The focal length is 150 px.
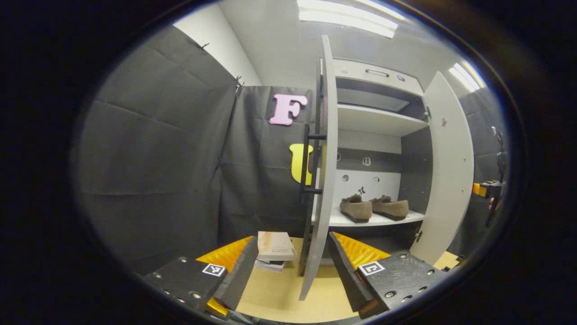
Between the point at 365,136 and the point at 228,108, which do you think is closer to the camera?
the point at 365,136

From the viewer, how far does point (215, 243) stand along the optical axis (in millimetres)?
889

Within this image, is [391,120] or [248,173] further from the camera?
[248,173]

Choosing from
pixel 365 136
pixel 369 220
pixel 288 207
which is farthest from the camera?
pixel 288 207

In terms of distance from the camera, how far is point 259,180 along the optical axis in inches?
40.72

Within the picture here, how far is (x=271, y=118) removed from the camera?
1064mm

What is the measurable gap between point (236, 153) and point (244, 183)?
261 mm

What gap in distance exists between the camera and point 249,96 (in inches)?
42.94

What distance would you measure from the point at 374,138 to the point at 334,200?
44.5 cm

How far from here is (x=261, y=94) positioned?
42.88 inches

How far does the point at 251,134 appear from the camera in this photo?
1061 mm

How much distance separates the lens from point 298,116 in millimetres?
1063

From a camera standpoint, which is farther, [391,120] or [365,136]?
[365,136]

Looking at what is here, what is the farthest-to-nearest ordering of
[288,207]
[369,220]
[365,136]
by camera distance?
[288,207] > [365,136] > [369,220]

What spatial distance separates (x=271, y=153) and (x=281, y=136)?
15.5 cm

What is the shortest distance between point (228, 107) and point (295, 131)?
611mm

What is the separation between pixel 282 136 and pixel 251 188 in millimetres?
498

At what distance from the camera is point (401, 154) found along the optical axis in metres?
0.669

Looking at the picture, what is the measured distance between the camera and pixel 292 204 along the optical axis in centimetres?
101.7

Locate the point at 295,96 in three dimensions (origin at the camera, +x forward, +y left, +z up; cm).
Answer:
(104.6, -4.7, 60.9)

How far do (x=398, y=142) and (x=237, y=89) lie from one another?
4.393 feet

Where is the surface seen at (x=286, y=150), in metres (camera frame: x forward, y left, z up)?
(1.040, 0.023, 0.101)

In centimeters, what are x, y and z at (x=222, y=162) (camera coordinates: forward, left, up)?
(104.7, 53.5, 0.9)
